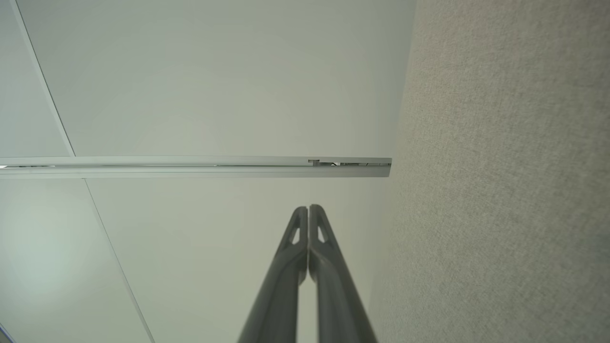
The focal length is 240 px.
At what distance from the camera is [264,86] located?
63.1 cm

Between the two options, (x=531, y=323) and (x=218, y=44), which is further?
(x=218, y=44)

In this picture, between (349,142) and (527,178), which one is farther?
(349,142)

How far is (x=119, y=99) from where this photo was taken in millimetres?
648

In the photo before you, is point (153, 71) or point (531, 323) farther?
point (153, 71)

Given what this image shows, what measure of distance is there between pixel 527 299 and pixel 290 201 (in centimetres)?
66.5

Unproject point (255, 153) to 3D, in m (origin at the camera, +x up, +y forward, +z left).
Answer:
(0.114, 0.710, 0.152)

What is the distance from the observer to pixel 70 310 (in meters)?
0.968

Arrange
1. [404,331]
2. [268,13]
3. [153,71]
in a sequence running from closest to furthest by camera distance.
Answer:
[404,331]
[268,13]
[153,71]

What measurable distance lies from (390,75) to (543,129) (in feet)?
1.819

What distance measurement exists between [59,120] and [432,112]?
97.7 centimetres

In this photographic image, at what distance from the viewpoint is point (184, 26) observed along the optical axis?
57.6cm

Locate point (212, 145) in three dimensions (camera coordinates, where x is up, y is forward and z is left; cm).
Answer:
(13.8, 70.1, 27.7)

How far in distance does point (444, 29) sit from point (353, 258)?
28.79 inches

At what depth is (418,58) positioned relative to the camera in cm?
32.0

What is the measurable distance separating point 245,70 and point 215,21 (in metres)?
0.129

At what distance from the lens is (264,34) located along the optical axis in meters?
0.580

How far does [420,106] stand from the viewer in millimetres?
304

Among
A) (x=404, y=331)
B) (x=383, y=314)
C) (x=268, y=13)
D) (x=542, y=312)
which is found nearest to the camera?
(x=542, y=312)

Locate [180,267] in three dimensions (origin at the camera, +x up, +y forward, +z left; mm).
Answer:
(-290, 887, 476)

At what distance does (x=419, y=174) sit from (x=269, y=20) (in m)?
0.536

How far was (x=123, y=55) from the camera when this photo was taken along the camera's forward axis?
0.602 meters

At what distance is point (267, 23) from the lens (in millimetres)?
570
